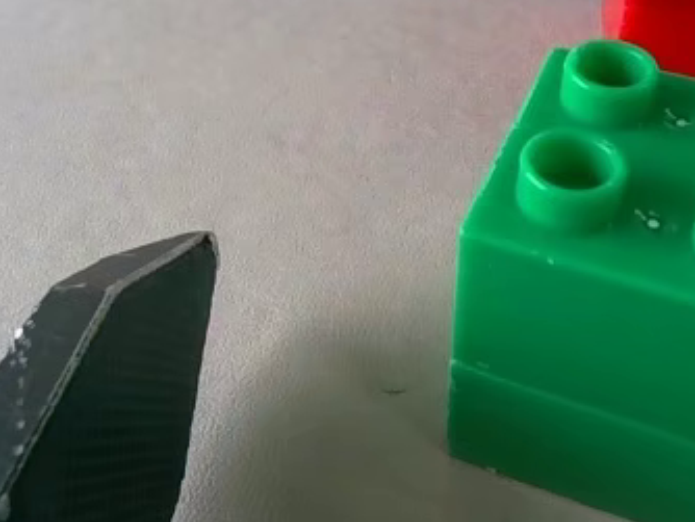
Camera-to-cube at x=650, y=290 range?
2.5 in
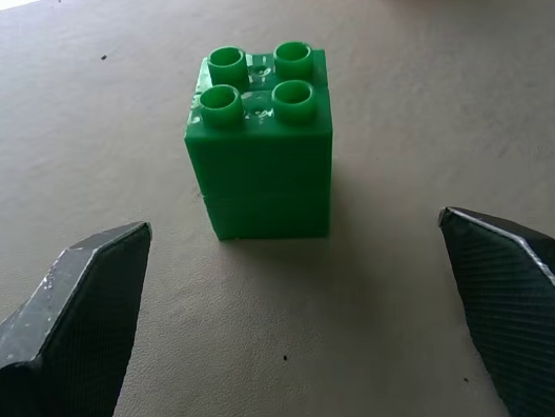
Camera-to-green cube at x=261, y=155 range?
3.6 in
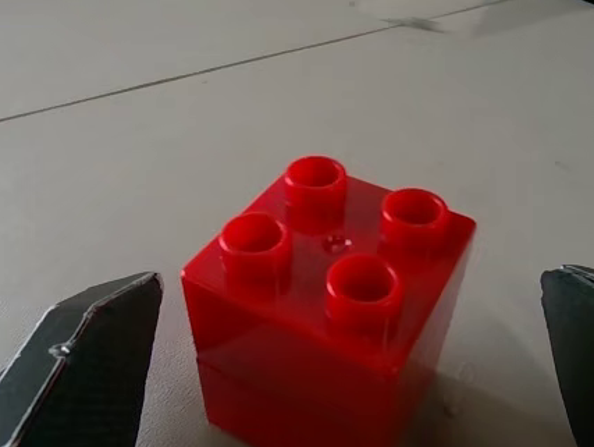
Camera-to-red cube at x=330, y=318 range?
2.9 in
